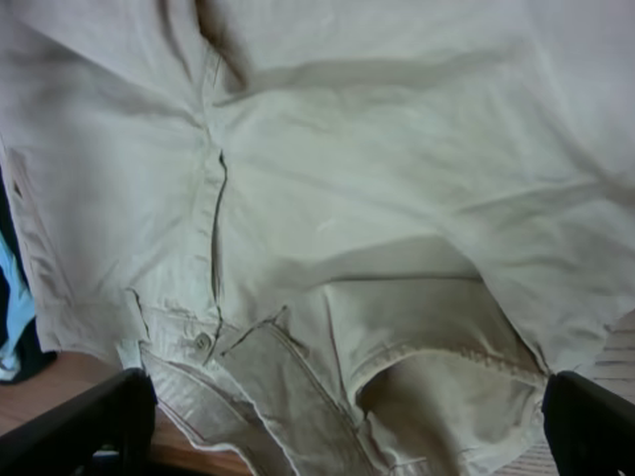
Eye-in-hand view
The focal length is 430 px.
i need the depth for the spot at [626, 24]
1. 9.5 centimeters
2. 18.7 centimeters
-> 2
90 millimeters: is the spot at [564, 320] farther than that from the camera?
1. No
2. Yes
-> 2
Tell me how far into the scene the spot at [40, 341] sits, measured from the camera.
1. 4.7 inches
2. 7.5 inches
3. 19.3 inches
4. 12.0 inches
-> 3
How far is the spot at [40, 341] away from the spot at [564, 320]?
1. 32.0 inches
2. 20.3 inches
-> 2
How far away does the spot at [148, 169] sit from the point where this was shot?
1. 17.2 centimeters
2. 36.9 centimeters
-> 2
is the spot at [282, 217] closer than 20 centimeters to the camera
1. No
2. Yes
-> 1
